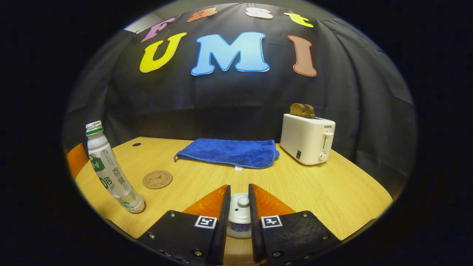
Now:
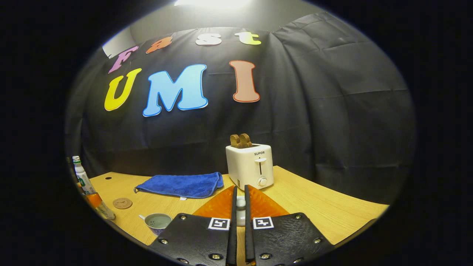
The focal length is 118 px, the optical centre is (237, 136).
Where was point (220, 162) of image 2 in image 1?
[270, 131]
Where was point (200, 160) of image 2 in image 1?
[252, 126]
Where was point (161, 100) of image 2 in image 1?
[215, 60]
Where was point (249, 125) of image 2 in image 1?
[304, 99]
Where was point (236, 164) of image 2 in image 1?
[302, 134]
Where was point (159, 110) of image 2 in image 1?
[212, 69]
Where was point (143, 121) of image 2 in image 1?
[191, 80]
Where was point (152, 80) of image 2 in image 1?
[202, 42]
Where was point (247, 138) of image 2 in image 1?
[311, 109]
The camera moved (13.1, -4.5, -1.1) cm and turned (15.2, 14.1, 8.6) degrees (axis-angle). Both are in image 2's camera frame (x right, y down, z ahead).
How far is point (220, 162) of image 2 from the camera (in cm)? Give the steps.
In image 1: (270, 131)
Lens distortion: too large to triangulate
Estimated depth ≈ 62.0 cm
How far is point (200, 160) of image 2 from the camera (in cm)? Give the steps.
In image 1: (252, 126)
Lens distortion: too large to triangulate
Estimated depth ≈ 59.1 cm
